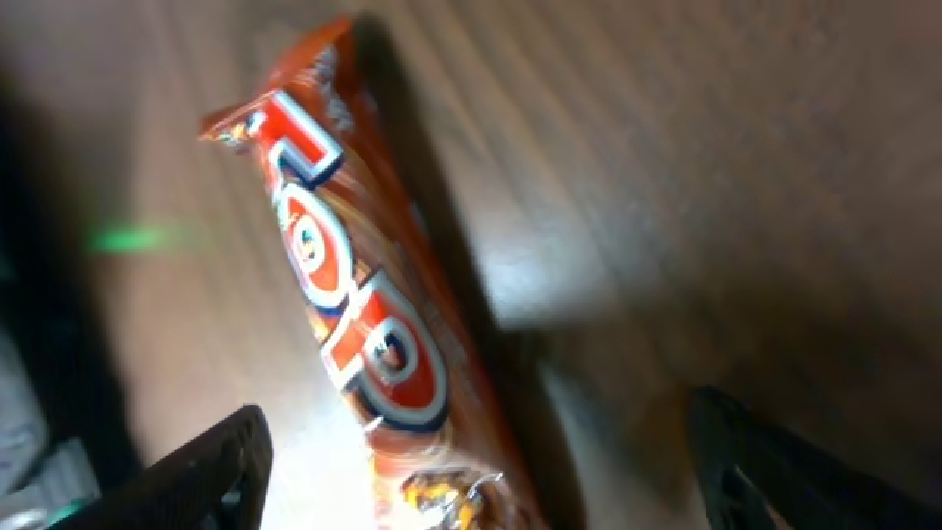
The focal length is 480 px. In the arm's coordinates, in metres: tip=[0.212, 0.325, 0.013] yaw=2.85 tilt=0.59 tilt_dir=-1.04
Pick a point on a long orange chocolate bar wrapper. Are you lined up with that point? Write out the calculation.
Long orange chocolate bar wrapper: at (398, 351)
Going straight down, the gripper lands at: (498, 412)
Offset right in the image ≈ -0.018 m
Offset up in the image ≈ 0.014 m
Image right, in the arm's axes = (cos(yaw), sin(yaw)) = (cos(2.85), sin(2.85)) = (-0.958, 0.287)
Image up, in the arm's axes = (-sin(yaw), cos(yaw)) = (-0.287, -0.958)
Move = offset right × image right + offset up × image up = -0.018 × (-0.958, 0.287) + 0.014 × (-0.287, -0.958) = (0.013, -0.019) m
Goal = tip + move = (0.212, 0.325) + (0.013, -0.019) = (0.225, 0.306) m
Length of the move = √(0.013² + (-0.019)²) = 0.023 m
Lined up (within 0.02 m)? 0.023 ≥ 0.02, so no
